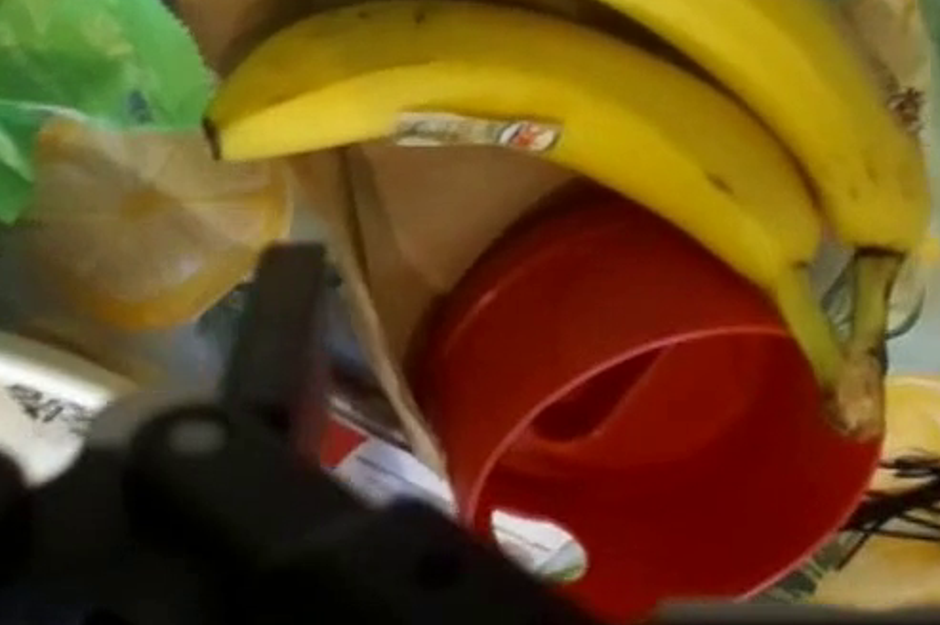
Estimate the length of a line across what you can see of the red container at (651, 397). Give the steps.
Actual size ≈ 13.5 cm
Edges: (466, 274), (794, 565)
Size in the image = √((794 − 466)² + (565 − 274)²) = 438 px
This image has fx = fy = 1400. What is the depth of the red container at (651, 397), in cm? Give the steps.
Distance = focal length × actual size ÷ size in the image = 1400 × 13.5 ÷ 438 = 43.2 cm
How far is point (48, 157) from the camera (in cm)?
37.4
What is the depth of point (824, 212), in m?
0.363
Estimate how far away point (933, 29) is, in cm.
18.8
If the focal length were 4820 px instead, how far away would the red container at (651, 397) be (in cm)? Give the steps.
Distance = focal length × actual size ÷ size in the image = 4820 × 13.5 ÷ 438 = 148.6 cm
